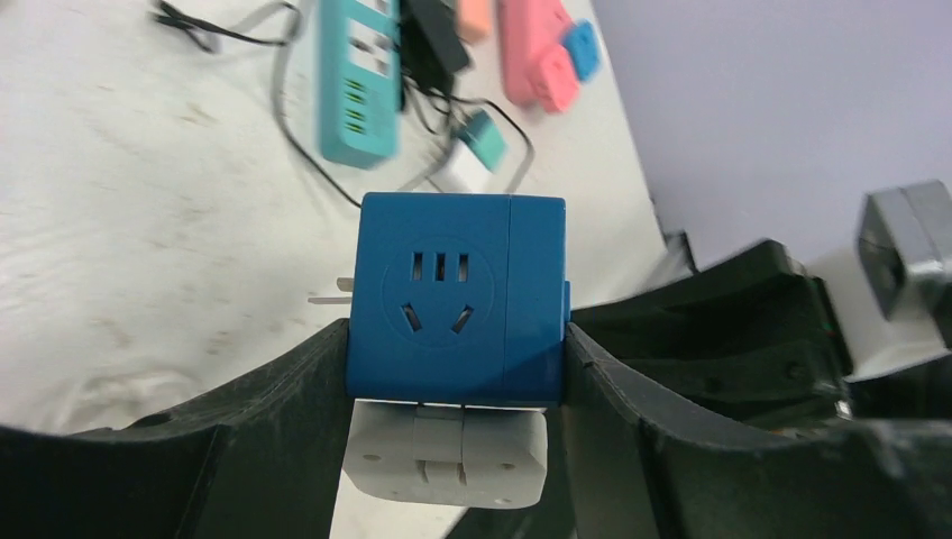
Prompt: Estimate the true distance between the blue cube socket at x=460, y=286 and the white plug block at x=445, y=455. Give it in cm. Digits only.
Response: 4.7

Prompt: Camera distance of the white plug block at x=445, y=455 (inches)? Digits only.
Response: 5.3

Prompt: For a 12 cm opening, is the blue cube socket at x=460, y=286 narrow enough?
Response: Yes.

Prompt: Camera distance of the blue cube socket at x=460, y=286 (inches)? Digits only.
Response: 5.4

